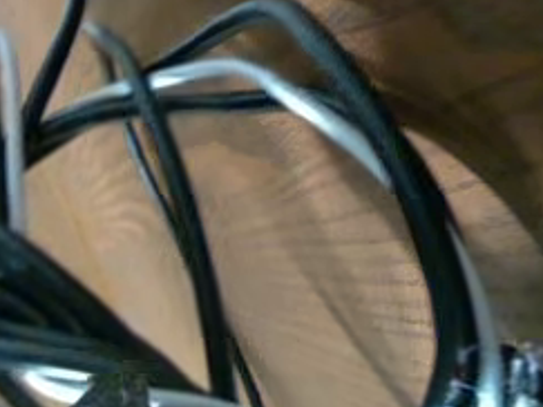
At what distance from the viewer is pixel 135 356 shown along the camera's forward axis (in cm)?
12.1

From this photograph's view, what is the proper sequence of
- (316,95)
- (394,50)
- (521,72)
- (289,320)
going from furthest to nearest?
(289,320) → (316,95) → (394,50) → (521,72)

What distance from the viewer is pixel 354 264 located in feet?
0.473

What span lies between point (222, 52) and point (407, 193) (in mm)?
74

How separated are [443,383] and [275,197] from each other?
0.086 m

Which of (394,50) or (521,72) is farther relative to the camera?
(394,50)

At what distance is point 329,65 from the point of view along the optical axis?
0.342 feet

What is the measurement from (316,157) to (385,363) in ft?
0.155

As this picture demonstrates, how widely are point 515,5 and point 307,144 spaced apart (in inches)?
2.62

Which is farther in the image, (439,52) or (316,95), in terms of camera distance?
(316,95)

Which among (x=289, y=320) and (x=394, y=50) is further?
(x=289, y=320)

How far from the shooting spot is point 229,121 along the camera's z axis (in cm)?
17.4

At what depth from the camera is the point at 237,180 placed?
0.190 meters

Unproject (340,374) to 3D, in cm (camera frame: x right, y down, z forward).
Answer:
(1.7, 4.2, 18.2)

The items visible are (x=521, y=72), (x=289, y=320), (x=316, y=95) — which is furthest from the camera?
(x=289, y=320)

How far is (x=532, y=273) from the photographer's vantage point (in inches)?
3.62

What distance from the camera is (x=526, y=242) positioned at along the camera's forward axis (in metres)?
0.090

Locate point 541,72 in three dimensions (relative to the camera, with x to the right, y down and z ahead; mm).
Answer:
(29, -14, 75)

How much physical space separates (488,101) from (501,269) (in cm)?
2.5

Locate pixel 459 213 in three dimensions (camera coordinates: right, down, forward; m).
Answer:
(0.026, 0.001, 0.101)

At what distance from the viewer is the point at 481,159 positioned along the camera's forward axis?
0.301 ft

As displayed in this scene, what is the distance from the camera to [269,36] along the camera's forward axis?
0.428 ft

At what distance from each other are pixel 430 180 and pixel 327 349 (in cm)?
9.6
